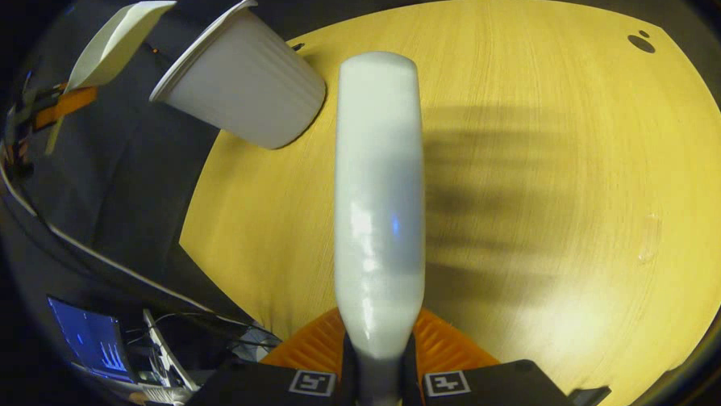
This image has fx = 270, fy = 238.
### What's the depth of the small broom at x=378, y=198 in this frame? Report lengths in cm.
The small broom at x=378, y=198 sits about 9.0 cm away.

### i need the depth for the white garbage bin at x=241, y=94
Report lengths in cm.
About 29.9 cm from the camera.

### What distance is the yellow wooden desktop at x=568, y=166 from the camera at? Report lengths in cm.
Estimated at 19.1 cm.

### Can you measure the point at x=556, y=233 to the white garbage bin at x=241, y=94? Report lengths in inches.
I'd say 16.4 in.

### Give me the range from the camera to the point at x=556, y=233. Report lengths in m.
About 0.189 m.

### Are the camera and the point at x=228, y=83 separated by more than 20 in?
no

